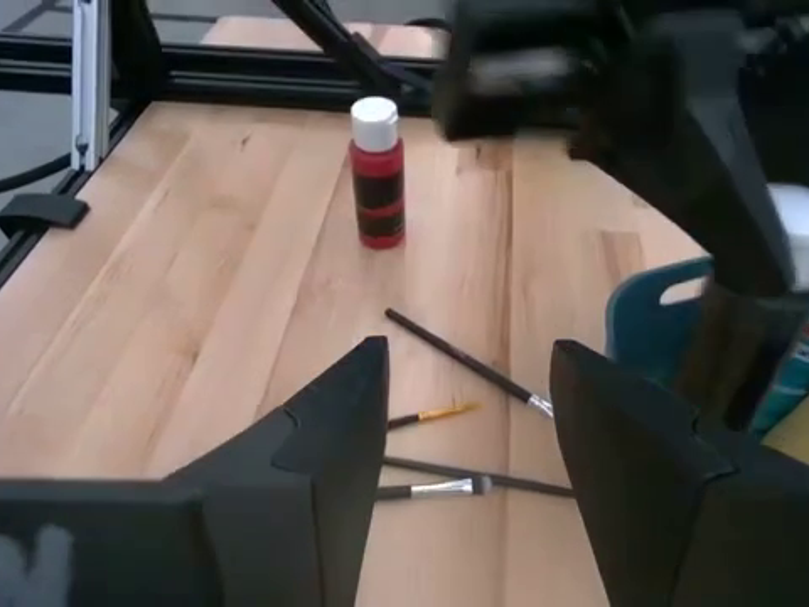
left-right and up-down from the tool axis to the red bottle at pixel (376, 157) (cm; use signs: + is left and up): [+4.1, +2.4]
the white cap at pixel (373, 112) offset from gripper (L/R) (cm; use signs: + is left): +4.3
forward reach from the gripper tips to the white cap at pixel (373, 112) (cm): 24.4
